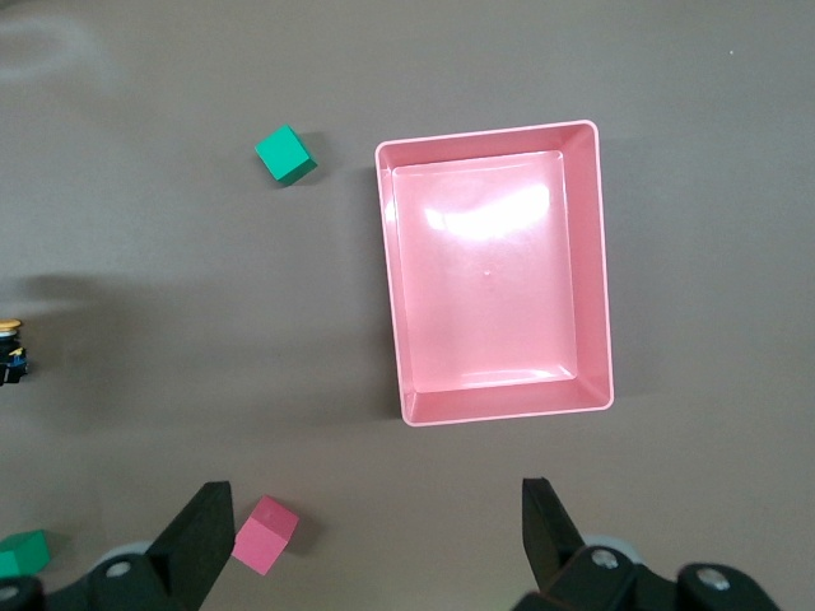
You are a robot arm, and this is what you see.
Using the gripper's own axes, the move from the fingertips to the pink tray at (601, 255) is 22 centimeters right, 7 centimeters up and 38 centimeters forward.
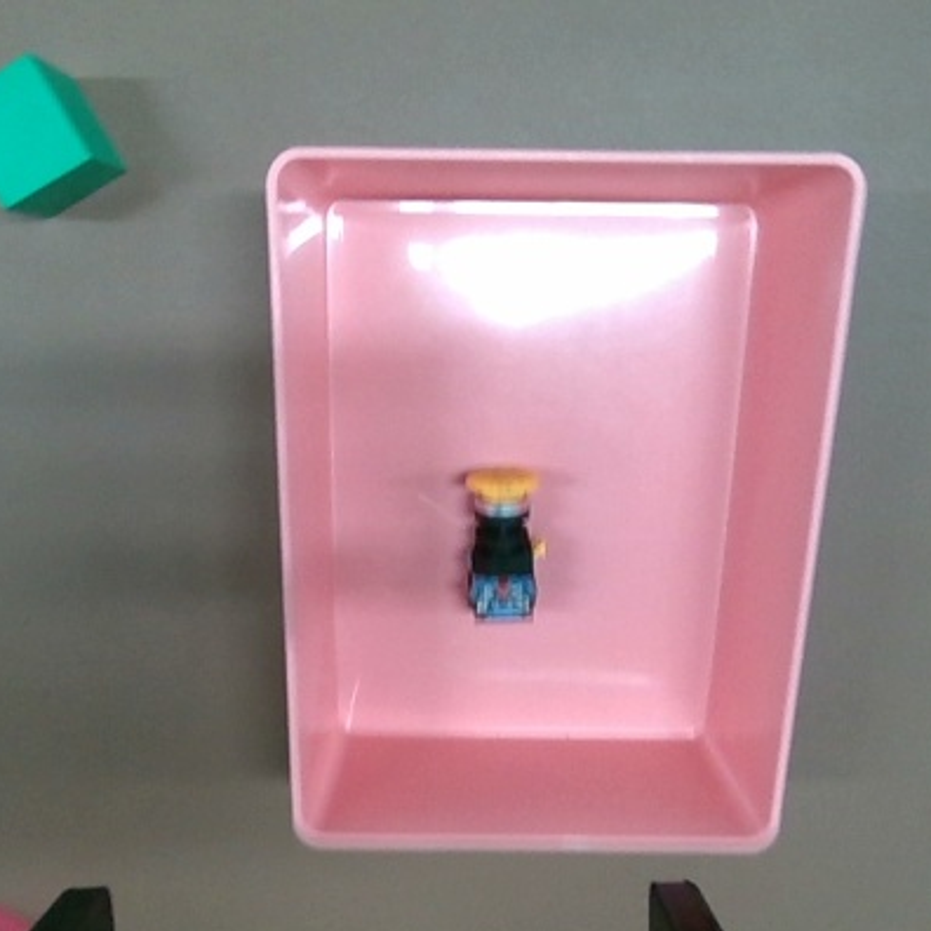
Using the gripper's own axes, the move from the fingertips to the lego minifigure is 5 centimeters right, 3 centimeters up and 32 centimeters forward.
